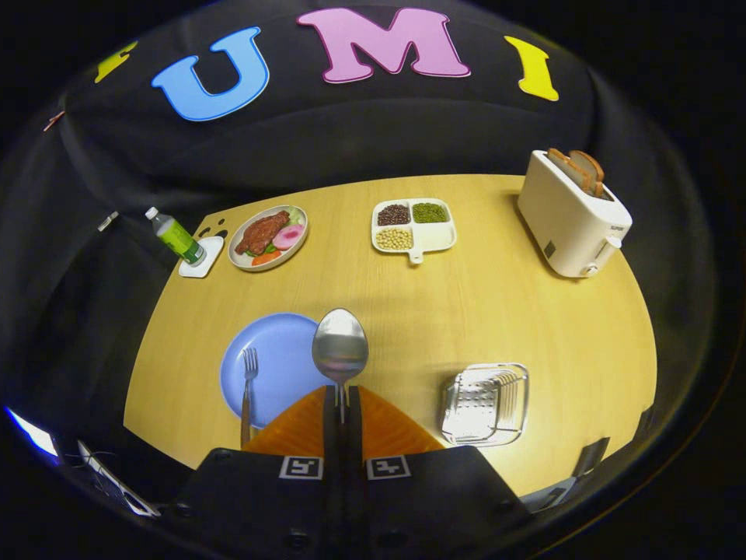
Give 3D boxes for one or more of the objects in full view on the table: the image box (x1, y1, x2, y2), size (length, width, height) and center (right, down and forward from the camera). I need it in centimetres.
1. white divided tray: [371, 198, 457, 264], [15.8, 14.1, 1.9], [8.1, -9.6, 46.9] cm

